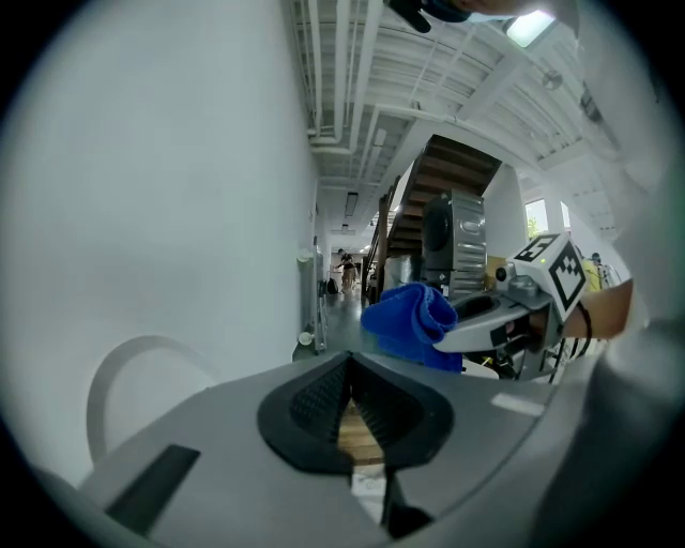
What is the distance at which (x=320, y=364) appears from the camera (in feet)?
0.283

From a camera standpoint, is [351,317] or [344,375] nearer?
[344,375]

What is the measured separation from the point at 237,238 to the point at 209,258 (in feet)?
0.546

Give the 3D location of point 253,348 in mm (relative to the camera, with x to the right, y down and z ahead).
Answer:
(-407, 340, 639)

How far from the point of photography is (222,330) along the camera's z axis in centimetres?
44.1

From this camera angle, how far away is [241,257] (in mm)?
571

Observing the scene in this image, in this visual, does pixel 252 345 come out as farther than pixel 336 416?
Yes

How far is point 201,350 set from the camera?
0.338 m

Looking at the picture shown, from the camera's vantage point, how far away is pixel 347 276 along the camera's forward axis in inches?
164.10

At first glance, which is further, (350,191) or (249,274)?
(350,191)

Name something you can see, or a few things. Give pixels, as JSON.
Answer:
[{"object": "cloth", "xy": [412, 321]}]

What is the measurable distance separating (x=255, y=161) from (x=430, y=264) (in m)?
1.891

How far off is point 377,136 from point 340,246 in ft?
9.755

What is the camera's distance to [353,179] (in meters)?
2.491

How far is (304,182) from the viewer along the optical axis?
61.00 inches

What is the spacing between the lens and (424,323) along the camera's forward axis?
13.7 centimetres

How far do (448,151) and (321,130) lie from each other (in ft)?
5.093

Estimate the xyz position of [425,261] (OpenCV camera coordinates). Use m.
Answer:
(1.031, -0.150, 1.893)
